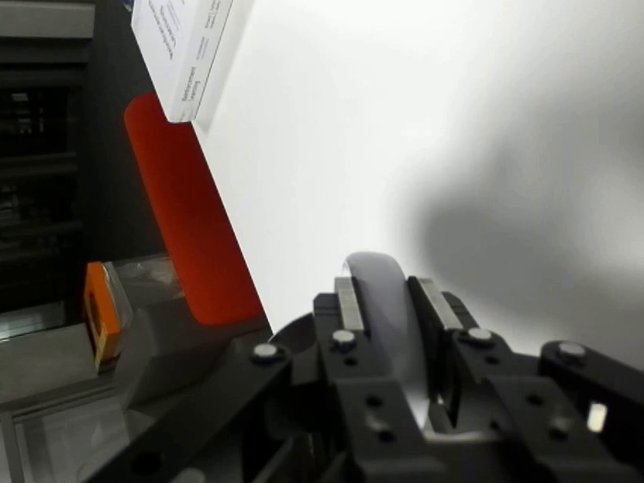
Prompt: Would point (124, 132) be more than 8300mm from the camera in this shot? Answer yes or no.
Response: No.

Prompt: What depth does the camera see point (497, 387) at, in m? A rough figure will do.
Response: 0.10m.

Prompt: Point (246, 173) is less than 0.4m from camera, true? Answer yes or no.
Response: No.

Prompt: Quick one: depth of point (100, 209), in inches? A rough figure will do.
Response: 179in.

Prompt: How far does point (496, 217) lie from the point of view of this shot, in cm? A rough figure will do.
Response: 34cm.

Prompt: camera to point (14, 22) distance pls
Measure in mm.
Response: 3508mm.

